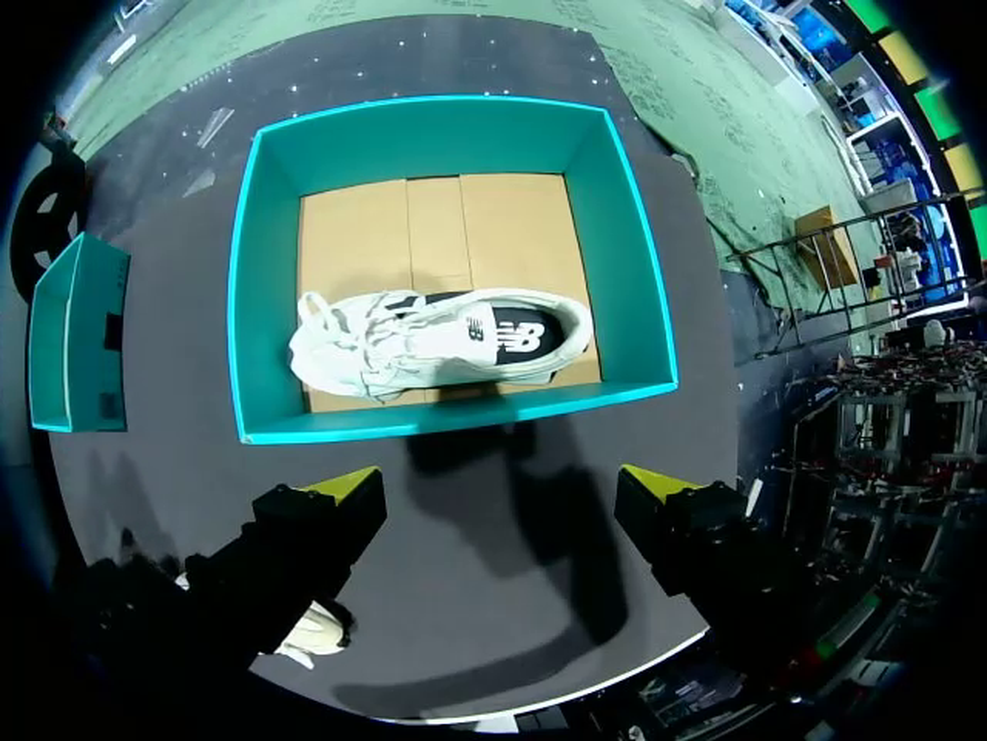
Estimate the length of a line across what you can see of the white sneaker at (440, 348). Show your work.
Actual size ≈ 7.5 cm
Edges: (440, 296), (441, 385)
Size in the image = √((441 − 440)² + (385 − 296)²) = 89 px
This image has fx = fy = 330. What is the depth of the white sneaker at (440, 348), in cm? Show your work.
Depth = focal length × actual size ÷ size in the image = 330 × 7.5 ÷ 89 = 27.8 cm
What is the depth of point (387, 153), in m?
0.300
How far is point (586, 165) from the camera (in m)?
0.335
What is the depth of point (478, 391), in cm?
35.4
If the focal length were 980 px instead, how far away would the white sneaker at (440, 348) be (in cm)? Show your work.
Depth = focal length × actual size ÷ size in the image = 980 × 7.5 ÷ 89 = 82.6 cm
